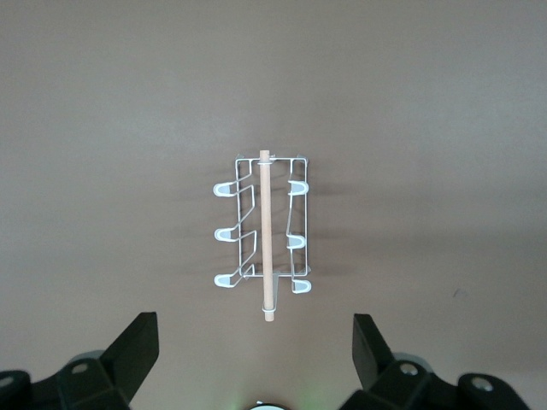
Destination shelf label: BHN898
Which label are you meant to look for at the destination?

BHN898

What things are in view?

A white wire rack, a wooden rod, a plain surface and black gripper fingers.

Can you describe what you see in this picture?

A white wire rack with a pale wooden rod running along its middle lies on a plain grey-beige surface, with my two black gripper fingers at the bottom edge of the view.

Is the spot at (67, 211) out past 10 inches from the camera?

Yes

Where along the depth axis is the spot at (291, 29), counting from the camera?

Roughly 23.3 inches

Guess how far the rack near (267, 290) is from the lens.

Roughly 19.0 inches

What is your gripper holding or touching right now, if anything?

Nothing; it's empty.

